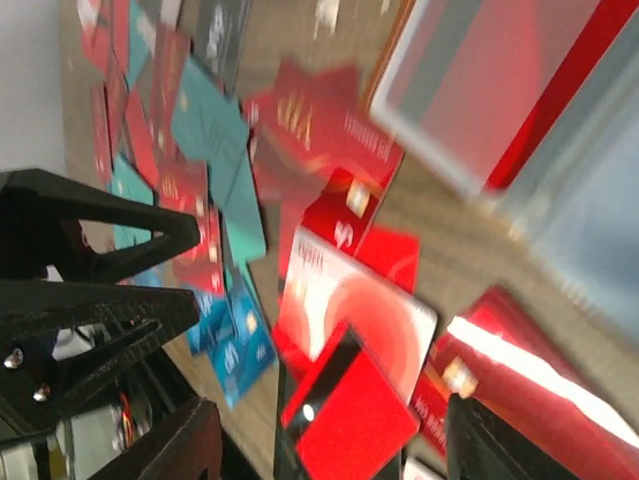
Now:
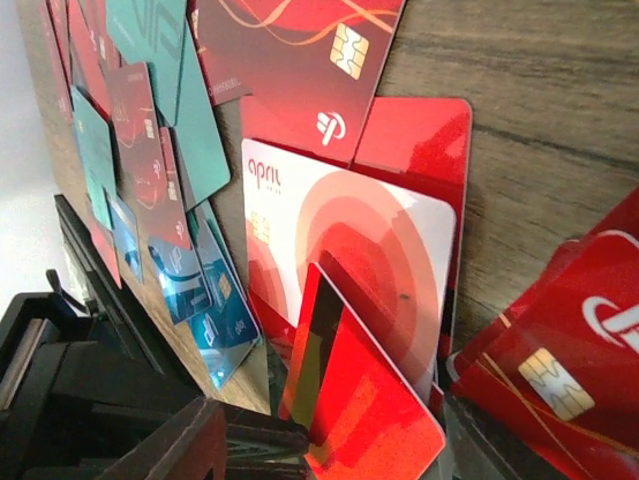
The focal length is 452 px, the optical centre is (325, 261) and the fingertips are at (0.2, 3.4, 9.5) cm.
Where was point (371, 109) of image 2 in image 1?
[368, 232]
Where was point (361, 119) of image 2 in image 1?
[362, 237]
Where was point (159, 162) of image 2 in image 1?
[204, 232]
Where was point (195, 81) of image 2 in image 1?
[246, 187]
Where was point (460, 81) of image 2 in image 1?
[414, 229]
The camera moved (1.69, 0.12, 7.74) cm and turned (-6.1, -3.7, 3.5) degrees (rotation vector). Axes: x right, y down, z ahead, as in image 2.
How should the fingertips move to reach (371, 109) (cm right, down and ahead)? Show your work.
Match in image 1: (368, 232)
Lens distortion: small
Corrected for the turn = (368, 232) rotated by (6.1, 3.7, -3.5) degrees = (395, 179)
Disparity in y = 179 - 109 = 70 px
Pixels from centre = 179 - 261 = -82 px
Depth = (focal length * move down - pixels from centre * move ahead) / disparity = (452 * 0.12 - (-82) * 7.74) / 70 = (54.24 - (-634.68)) / 70 = 688.92 / 70 = 9.8 cm
Right of the camera = (x - centre x) * depth / focal length = (371 - 325) * 9.8 / 452 = 1.0 cm
Down from the camera = (y - centre y) * depth / focal length = (109 - 261) * 9.8 / 452 = -3.3 cm
Offset = (right, down, depth) - fingertips = (1.0, -3.3, 9.8) - (0.2, 3.4, 9.5) = (0.8, -6.7, 0.3) cm
Would the fingertips close on that exact spot? no
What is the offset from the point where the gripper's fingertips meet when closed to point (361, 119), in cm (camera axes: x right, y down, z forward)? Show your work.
Match in image 1: (362, 237)
Lens distortion: small
Corrected for the turn = (362, 237) rotated by (6.1, 3.7, -3.5) degrees = (389, 185)
Disparity in y = 185 - 119 = 66 px
Pixels from centre = 185 - 261 = -76 px
Depth = (focal length * move down - pixels from centre * move ahead) / disparity = (452 * 0.12 - (-76) * 7.74) / 66 = (54.24 - (-588.24)) / 66 = 642.48 / 66 = 9.7 cm
Right of the camera = (x - centre x) * depth / focal length = (361 - 325) * 9.7 / 452 = 0.8 cm
Down from the camera = (y - centre y) * depth / focal length = (119 - 261) * 9.7 / 452 = -3.0 cm
Offset = (right, down, depth) - fingertips = (0.8, -3.0, 9.7) - (0.2, 3.4, 9.5) = (0.6, -6.4, 0.2) cm
Would the fingertips close on that exact spot? no
